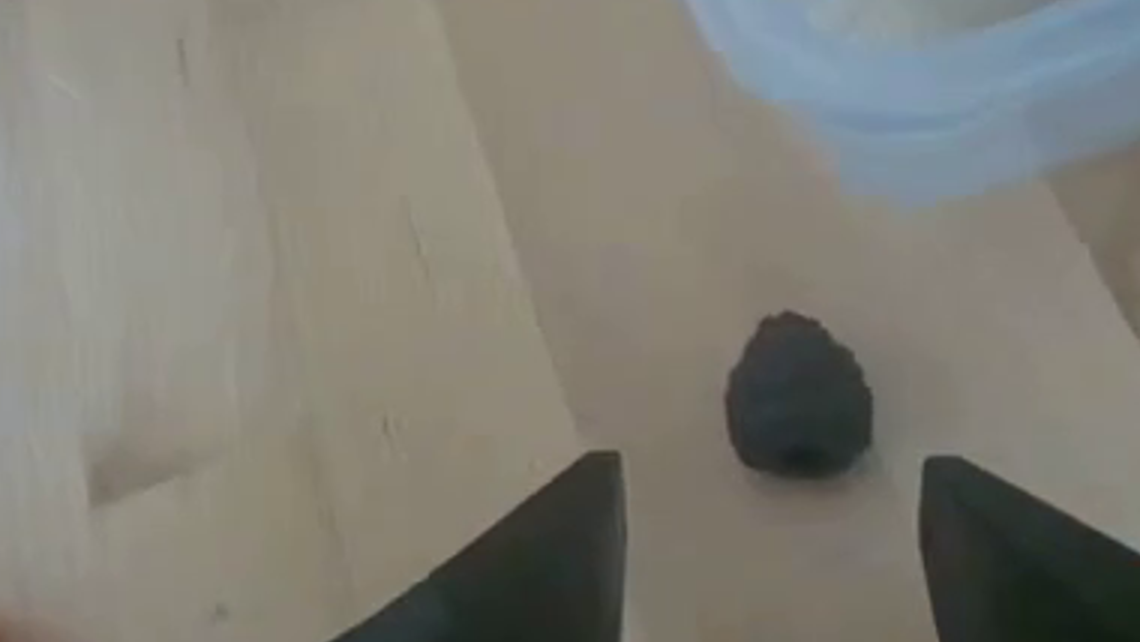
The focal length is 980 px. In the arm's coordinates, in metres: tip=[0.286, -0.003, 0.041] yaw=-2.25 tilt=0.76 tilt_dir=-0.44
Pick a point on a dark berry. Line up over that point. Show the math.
Dark berry: pixel (802, 397)
Spot straight below the gripper: (823, 572)
Error right in the image ≈ -0.001 m
Error up in the image ≈ 0.025 m
Image right, in the arm's axes = (cos(yaw), sin(yaw)) = (cos(-2.25), sin(-2.25)) = (-0.628, -0.778)
Image up, in the arm's axes = (-sin(yaw), cos(yaw)) = (0.778, -0.628)
Move = error right · image right + error up · image up = -0.001 · (-0.628, -0.778) + 0.025 · (0.778, -0.628) = (0.020, -0.015) m
Goal = tip + move = (0.286, -0.003) + (0.020, -0.015) = (0.306, -0.018) m
Length of the move = √(0.020² + (-0.015)²) = 0.025 m
Lined up to begin with (within 0.02 m)? 0.025 ≥ 0.02, so no
